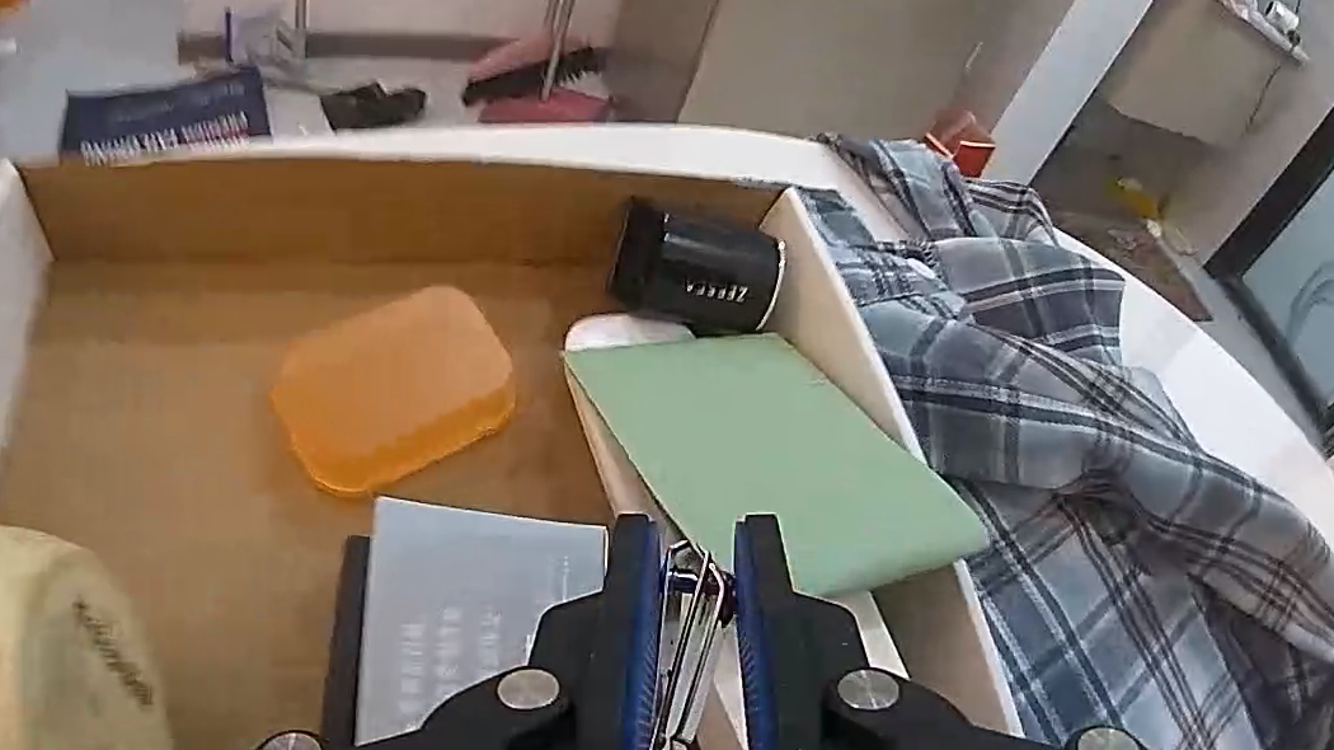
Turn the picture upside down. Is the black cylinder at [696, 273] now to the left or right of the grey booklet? left
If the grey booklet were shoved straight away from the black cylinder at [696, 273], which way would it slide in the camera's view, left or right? left
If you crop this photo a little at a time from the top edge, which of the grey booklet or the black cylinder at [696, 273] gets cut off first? the black cylinder
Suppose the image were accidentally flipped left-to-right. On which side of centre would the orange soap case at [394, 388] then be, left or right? right
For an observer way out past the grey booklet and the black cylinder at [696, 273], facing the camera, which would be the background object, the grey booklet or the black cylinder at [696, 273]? the grey booklet
